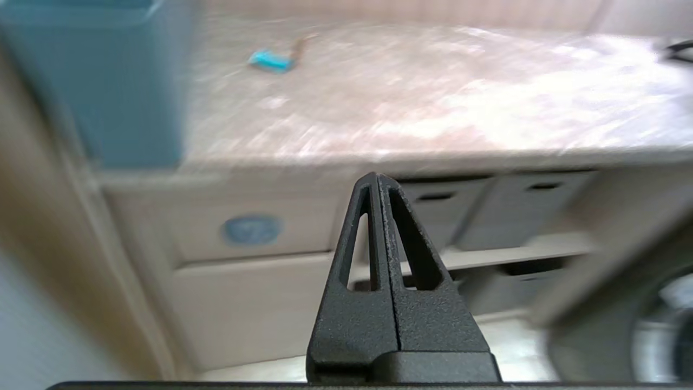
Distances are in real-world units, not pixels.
1. How much is the distance from pixel 174,237 to pixel 599,182?
107.7 cm
2. Where along the depth axis is pixel 599,182, counting from the camera?
97.1 cm
3. Estimate depth: pixel 568,376.
110.3 cm
4. Which sits further from the lens, pixel 233,324 or pixel 174,237?
pixel 233,324
5. How far off is pixel 608,156 from whoever took this picture?
59.1 cm
6. Estimate the distance from the camera to pixel 82,76.
31.6 cm
7. Is pixel 618,32 less than 70 cm from the camera?
nope
8. Measure the straight-line distance from pixel 618,32 to pixel 233,324.
135.5 cm
